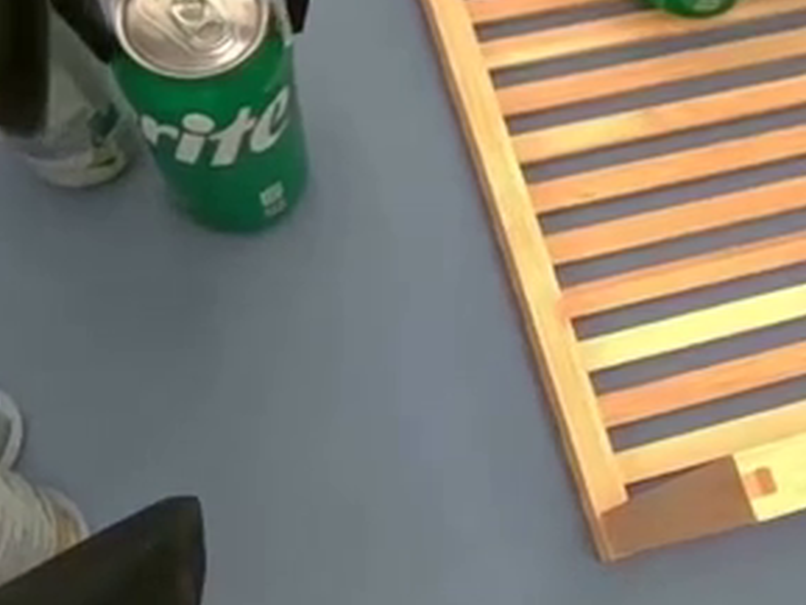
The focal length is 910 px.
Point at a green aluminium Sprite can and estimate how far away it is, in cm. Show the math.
Position in the image: (204, 71)
Endpoints: (130, 99), (291, 77)
Size in the image = sqrt((291 - 130)^2 + (99 - 77)^2) = 162 px
True size ≈ 5.8 cm
Depth = focal length * true size / size in the image = 910 * 5.8 / 162 = 32.6 cm
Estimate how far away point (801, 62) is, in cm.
47.8
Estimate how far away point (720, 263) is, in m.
0.440
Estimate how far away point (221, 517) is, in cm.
38.9
